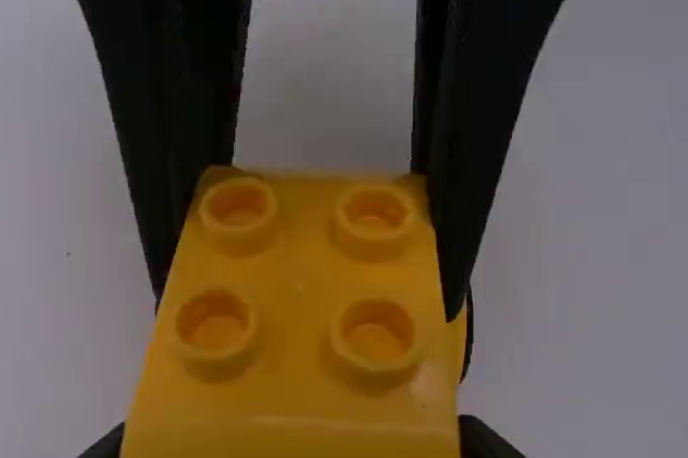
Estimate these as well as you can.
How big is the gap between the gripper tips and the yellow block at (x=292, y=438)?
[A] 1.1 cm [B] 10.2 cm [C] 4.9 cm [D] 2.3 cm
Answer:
C
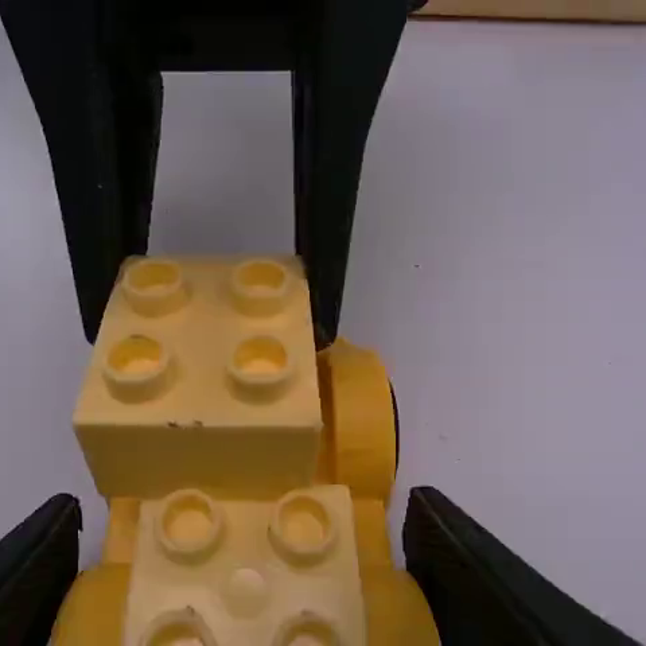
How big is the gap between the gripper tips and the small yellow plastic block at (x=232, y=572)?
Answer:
2.2 cm
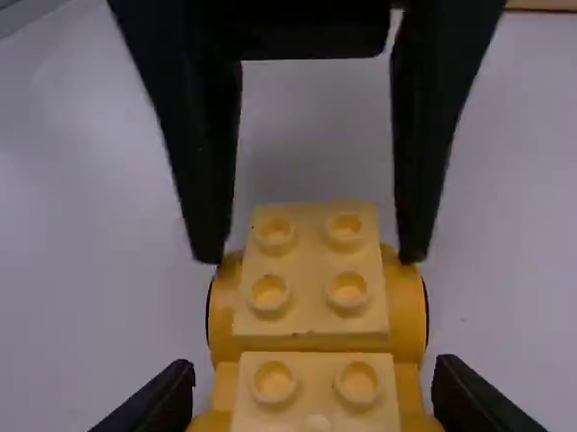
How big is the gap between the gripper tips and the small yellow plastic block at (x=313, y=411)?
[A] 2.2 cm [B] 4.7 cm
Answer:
A
